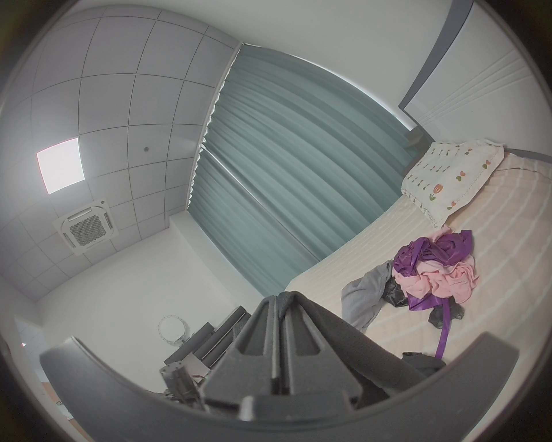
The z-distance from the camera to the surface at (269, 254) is 7.6 feet.
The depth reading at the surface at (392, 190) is 3.9 feet.
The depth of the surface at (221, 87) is 5.3 feet.
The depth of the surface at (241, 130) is 5.7 feet.
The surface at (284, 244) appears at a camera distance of 6.9 feet.
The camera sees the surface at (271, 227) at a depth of 6.9 feet.
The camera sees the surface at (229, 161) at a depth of 6.7 feet.
